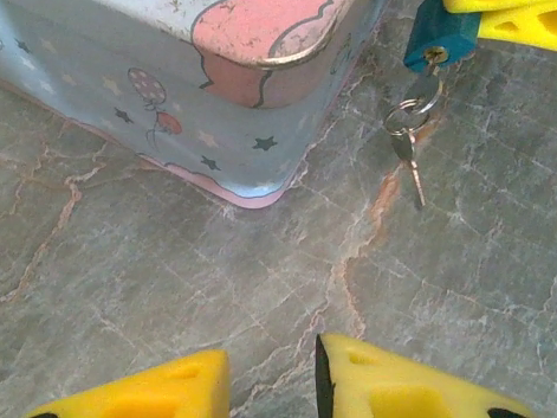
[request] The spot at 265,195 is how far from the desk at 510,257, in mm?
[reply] roughly 84 mm
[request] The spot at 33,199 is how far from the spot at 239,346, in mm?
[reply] roughly 83 mm
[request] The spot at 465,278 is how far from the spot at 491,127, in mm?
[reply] roughly 63 mm
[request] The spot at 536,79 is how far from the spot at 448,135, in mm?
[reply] roughly 51 mm
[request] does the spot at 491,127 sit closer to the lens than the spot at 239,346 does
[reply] no
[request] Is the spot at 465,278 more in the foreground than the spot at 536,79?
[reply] yes
